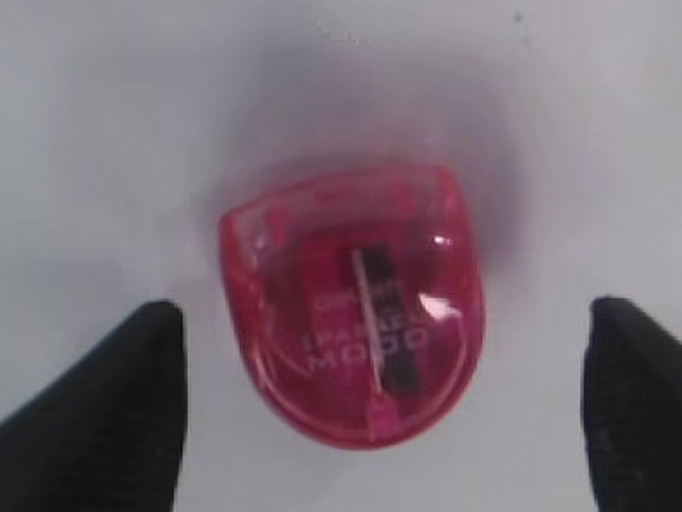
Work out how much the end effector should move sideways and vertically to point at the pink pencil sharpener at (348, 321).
left: 0.6 centimetres, up: 0.6 centimetres
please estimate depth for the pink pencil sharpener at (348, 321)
11.9 centimetres
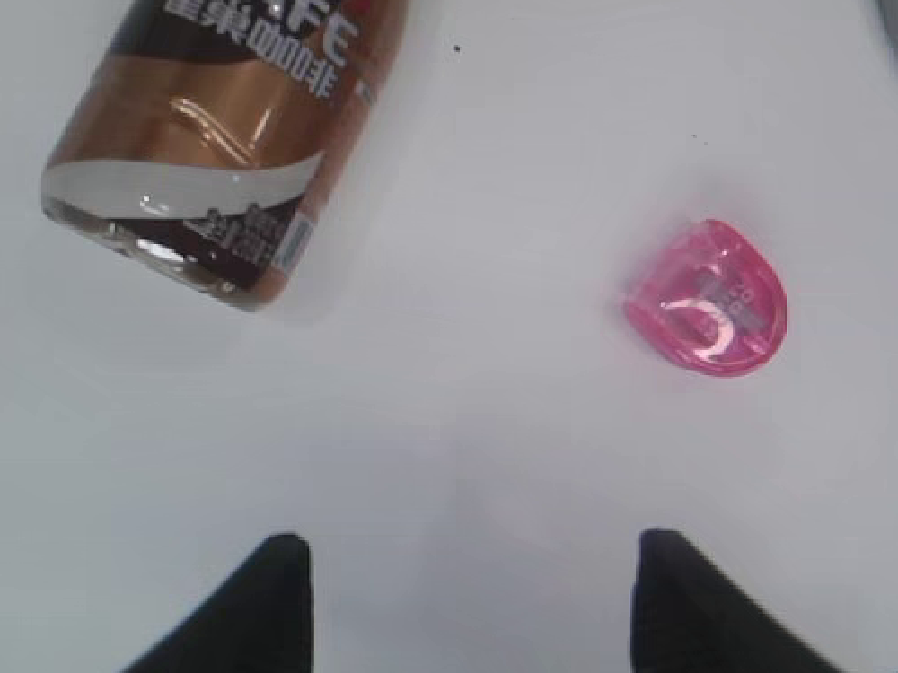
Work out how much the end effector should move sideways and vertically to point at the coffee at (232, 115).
left: 4.9 centimetres, up: 5.5 centimetres
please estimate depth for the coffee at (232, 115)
18.3 centimetres
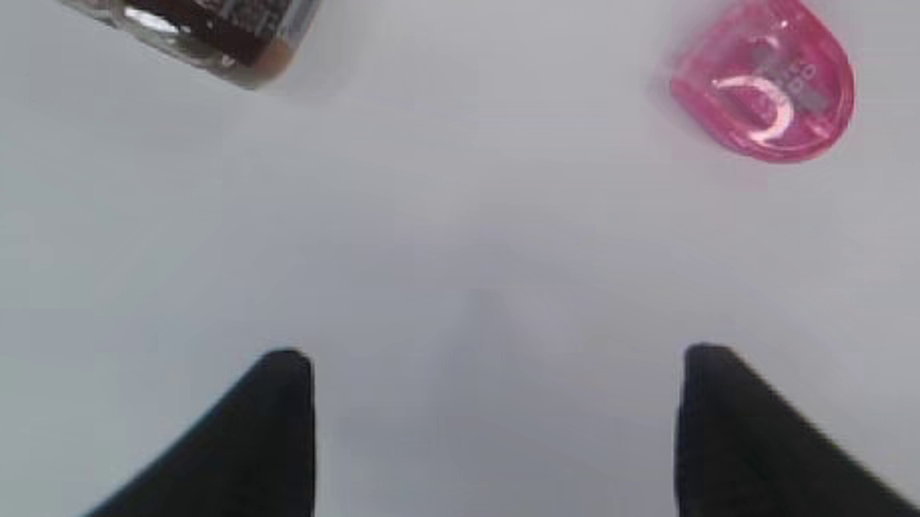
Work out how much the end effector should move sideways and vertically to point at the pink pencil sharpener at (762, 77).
right: 6.6 centimetres, up: 0.5 centimetres
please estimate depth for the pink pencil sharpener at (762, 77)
24.2 centimetres
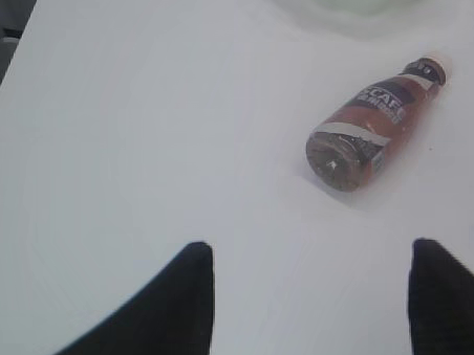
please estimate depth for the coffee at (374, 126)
38.4 centimetres
